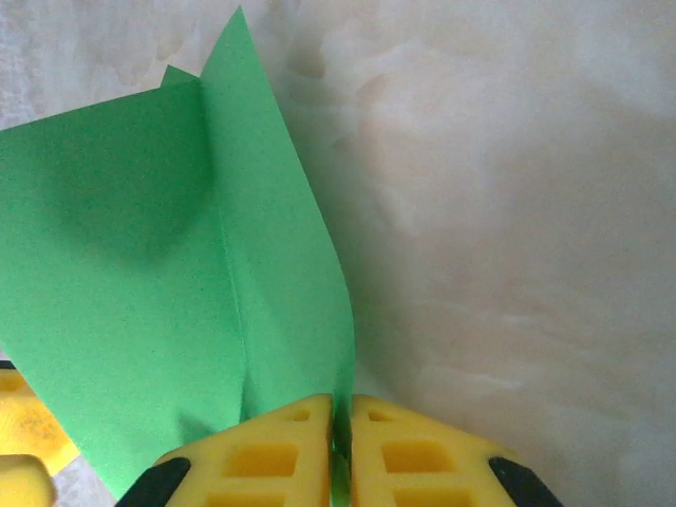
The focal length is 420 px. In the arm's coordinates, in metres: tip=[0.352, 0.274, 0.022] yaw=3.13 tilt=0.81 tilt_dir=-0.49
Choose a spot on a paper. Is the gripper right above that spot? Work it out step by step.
Paper: pixel (170, 268)
Spot straight below the gripper: (370, 399)
Error right in the image ≈ -0.048 m
Error up in the image ≈ 0.030 m
Image right, in the arm's axes = (cos(yaw), sin(yaw)) = (cos(3.13), sin(3.13)) = (-1.000, 0.012)
Image up, in the arm's axes = (-sin(yaw), cos(yaw)) = (-0.012, -1.000)
Move = error right · image right + error up · image up = -0.048 · (-1.000, 0.012) + 0.030 · (-0.012, -1.000) = (0.048, -0.031) m
New position = tip + move = (0.352, 0.274) + (0.048, -0.031) = (0.400, 0.243) m
Distance to move = √(0.048² + (-0.031)²) = 0.057 m
Lined up (within 0.02 m)? 0.057 ≥ 0.02, so no
